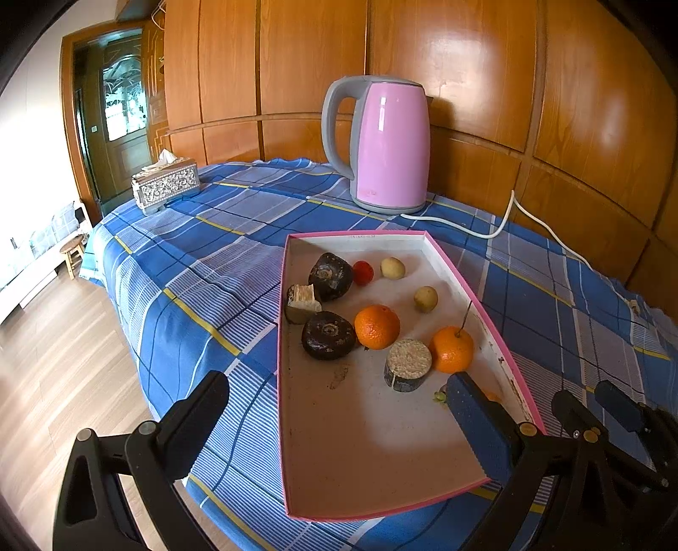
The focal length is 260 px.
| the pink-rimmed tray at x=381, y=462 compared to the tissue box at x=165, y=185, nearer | pink-rimmed tray |
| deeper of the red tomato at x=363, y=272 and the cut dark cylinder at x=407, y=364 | red tomato |
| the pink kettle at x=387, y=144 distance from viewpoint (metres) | 0.36 |
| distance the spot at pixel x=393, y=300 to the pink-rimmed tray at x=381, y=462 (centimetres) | 17 |
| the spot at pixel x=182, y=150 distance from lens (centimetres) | 98 |
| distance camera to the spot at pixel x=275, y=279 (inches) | 12 |
